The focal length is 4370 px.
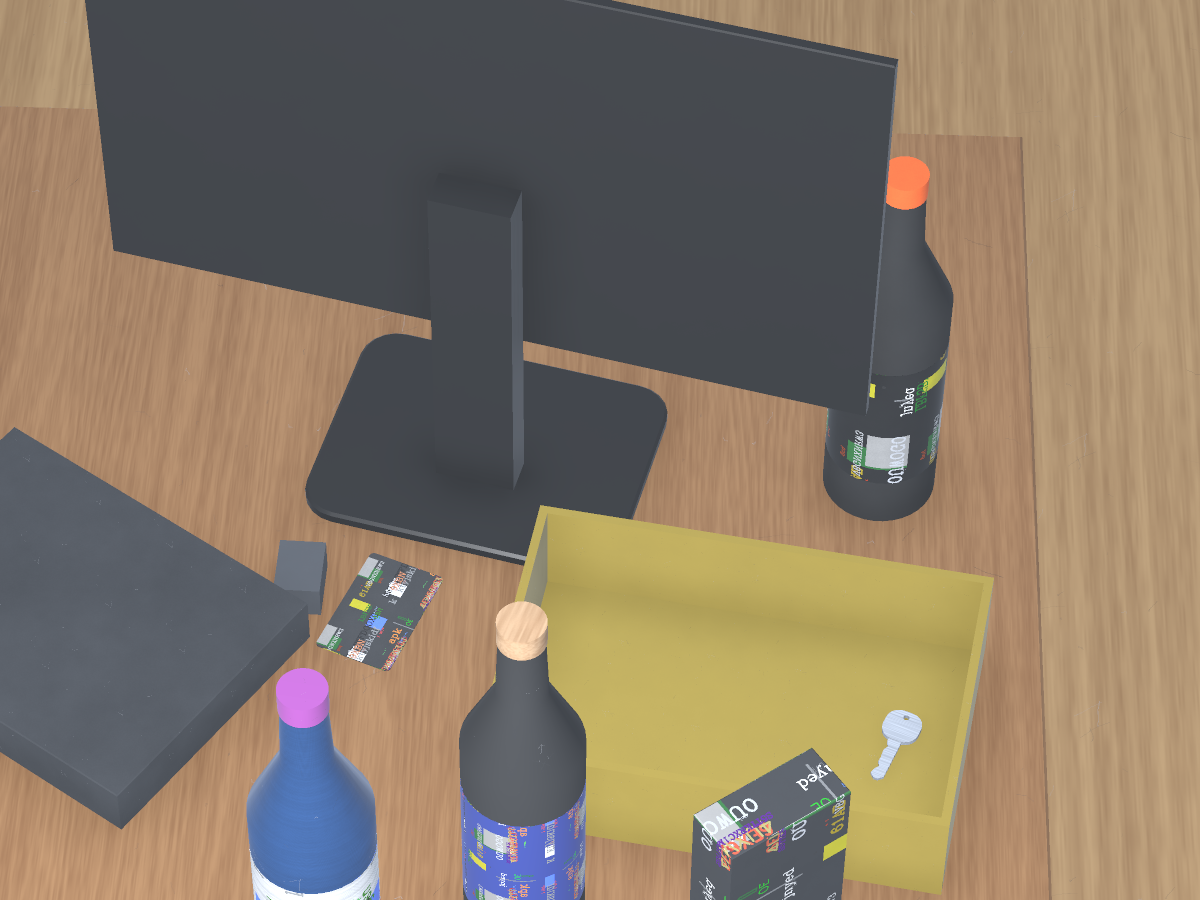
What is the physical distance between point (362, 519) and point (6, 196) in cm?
40.5

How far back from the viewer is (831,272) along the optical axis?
2746 millimetres

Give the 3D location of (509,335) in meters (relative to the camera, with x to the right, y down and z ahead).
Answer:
(-0.059, -0.074, 2.837)

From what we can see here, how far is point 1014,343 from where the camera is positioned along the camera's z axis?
10.040 ft

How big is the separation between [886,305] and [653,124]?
21.8 centimetres

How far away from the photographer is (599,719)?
284.4cm

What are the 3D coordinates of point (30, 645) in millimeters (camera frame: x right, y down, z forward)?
(-369, 127, 2836)

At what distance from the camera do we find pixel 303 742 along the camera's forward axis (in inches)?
98.49

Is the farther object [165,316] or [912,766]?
[165,316]

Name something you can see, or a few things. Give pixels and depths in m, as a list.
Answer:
- bottle [311,807]: 2.535 m

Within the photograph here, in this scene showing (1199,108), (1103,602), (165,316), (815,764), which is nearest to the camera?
(815,764)

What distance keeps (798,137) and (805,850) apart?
1.418ft

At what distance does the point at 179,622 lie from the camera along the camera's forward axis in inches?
112.15

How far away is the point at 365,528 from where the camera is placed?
2945 mm

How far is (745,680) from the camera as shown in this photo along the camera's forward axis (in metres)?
2.866

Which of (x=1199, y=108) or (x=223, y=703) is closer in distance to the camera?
(x=223, y=703)

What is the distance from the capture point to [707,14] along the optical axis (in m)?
4.396

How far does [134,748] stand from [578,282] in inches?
16.23
